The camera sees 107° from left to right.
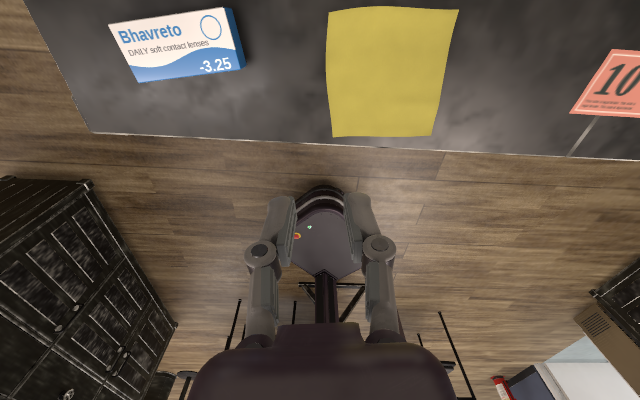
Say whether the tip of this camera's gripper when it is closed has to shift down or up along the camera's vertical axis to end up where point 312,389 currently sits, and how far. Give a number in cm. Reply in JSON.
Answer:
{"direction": "down", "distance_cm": 2.8}

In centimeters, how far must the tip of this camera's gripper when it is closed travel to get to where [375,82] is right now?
22.0

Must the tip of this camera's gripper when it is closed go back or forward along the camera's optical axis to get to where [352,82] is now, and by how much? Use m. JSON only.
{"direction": "forward", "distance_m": 0.153}

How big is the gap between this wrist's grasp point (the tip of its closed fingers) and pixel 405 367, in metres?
0.077

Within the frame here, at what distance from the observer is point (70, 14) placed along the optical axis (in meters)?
0.234

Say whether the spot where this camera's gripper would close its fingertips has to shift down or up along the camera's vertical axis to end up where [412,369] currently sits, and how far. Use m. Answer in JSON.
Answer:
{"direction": "down", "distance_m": 0.025}

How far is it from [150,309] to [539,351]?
4319 mm

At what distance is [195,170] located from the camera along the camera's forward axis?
1.362 metres

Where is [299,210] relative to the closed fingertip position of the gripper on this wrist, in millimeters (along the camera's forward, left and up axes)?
(1191, 113, -48)

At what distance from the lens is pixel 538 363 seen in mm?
3150

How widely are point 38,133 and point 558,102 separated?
6.494 ft

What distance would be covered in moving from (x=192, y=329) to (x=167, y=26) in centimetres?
298.3

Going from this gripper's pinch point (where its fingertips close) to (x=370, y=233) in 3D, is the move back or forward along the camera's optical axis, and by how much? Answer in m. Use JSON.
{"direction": "back", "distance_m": 0.021}

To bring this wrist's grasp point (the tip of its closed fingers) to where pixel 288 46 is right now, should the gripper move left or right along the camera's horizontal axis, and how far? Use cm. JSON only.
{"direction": "left", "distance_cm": 3.3}

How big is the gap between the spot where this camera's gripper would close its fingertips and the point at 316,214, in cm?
109.8

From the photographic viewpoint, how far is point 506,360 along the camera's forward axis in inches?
121.76

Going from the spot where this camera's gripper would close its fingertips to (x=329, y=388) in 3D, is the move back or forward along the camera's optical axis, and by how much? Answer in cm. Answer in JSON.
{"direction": "back", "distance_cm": 7.2}

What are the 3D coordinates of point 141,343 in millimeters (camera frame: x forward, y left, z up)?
(1884, 1409, -1133)

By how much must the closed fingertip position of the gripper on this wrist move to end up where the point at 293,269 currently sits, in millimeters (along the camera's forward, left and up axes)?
(1794, 212, -548)

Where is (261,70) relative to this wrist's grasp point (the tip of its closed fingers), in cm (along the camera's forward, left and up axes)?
(14.5, 6.5, 15.3)
